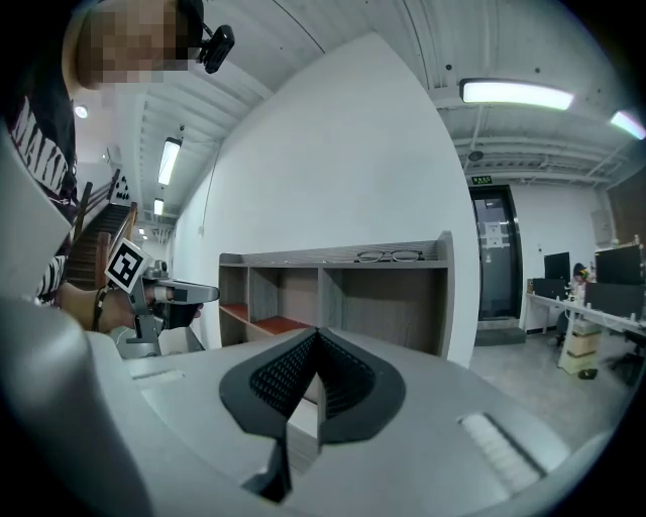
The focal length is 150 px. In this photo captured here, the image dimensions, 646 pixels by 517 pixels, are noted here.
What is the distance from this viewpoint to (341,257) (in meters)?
0.435

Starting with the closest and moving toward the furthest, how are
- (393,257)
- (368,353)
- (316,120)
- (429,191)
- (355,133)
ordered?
(368,353) < (393,257) < (429,191) < (355,133) < (316,120)

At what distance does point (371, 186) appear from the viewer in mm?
410

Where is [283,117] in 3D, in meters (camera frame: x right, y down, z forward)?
(-0.235, -0.832, 0.728)

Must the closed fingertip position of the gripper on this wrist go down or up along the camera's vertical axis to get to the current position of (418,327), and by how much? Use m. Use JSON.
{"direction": "down", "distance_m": 0.129}

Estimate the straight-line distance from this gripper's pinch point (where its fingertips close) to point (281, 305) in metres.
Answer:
0.524

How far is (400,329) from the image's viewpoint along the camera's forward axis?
0.342 meters

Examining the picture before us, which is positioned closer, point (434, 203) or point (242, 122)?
point (434, 203)

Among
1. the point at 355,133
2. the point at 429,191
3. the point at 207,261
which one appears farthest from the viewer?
the point at 207,261

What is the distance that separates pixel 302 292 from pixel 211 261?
1.018 m

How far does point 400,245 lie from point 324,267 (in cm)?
19.5

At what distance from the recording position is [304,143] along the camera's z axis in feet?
1.930

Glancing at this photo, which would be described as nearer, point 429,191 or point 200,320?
point 429,191

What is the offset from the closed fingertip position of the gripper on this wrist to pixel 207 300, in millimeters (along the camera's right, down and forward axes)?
(-183, 24, 106)

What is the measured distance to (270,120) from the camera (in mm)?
823

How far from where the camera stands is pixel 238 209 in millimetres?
867

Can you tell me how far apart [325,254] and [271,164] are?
60.6 centimetres

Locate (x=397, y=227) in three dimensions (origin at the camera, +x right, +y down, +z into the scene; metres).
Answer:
(0.194, -0.068, 0.366)

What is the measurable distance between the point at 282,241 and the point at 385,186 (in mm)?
422

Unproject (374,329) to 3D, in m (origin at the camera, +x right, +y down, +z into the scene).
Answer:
(0.145, 0.206, 0.378)

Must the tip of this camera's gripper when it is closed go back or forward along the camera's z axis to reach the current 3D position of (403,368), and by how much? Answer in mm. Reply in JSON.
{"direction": "back", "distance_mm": 52}

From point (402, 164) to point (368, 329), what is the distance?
47.3 centimetres

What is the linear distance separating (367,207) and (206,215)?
5.331 ft

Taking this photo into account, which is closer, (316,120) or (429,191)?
(429,191)

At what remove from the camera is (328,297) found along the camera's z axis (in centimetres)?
35.2

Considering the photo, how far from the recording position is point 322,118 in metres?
0.544

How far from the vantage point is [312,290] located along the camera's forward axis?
504 mm
